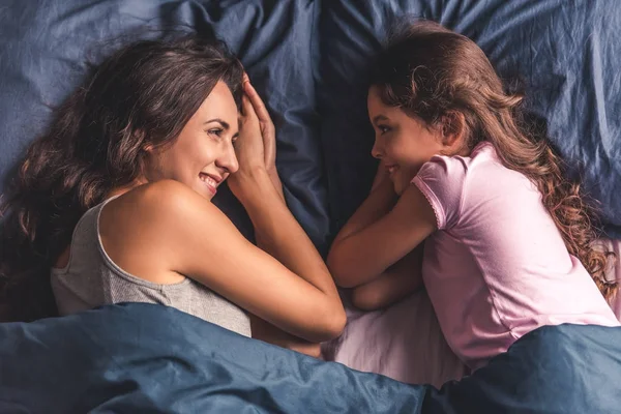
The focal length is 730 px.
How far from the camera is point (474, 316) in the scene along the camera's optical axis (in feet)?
4.33

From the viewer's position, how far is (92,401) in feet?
3.49

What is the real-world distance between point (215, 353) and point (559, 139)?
80cm

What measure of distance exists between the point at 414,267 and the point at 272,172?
35cm

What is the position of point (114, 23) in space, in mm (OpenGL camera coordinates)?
(-405, 379, -1507)

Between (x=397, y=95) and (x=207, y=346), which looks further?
(x=397, y=95)

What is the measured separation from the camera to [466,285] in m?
1.34

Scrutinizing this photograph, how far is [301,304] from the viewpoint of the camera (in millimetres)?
1296

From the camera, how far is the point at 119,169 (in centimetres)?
131

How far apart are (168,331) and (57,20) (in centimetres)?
75

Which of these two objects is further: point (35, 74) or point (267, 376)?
point (35, 74)

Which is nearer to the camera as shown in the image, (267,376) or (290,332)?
(267,376)

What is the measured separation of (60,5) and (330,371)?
927mm

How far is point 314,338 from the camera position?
1359 millimetres

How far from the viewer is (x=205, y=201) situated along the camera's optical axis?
3.97 ft

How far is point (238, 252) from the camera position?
122 centimetres

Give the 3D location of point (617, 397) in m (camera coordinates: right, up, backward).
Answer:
(0.46, -0.29, -1.10)

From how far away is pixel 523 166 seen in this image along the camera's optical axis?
1.36 m

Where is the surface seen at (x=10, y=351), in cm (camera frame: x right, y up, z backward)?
(-46, -22, -111)

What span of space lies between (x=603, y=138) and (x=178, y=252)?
2.79 ft

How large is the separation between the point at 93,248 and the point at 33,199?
0.29 metres
